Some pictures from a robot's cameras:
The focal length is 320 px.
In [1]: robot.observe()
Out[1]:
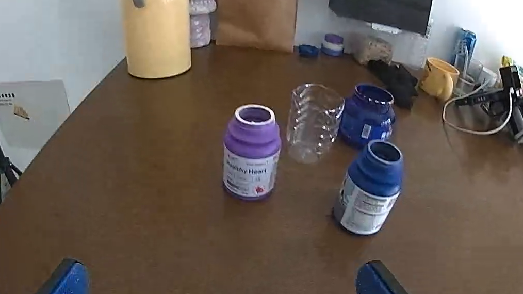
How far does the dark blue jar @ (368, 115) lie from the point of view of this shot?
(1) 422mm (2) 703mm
(1) 422mm

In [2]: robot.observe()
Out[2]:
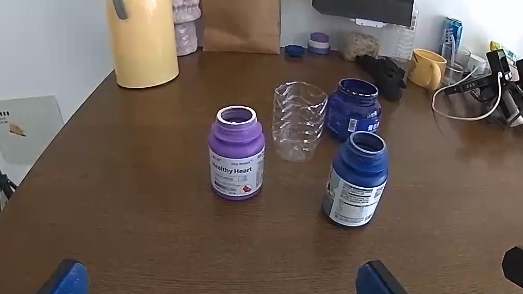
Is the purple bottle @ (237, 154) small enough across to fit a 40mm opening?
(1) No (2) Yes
(1) No

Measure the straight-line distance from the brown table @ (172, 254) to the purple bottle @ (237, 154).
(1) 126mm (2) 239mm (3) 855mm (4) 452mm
(1) 126mm

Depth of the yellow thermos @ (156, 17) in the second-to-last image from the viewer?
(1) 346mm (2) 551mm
(2) 551mm

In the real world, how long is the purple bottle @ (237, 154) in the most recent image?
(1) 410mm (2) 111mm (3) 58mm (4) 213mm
(2) 111mm

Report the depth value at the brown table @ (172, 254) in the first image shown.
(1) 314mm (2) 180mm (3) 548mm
(1) 314mm

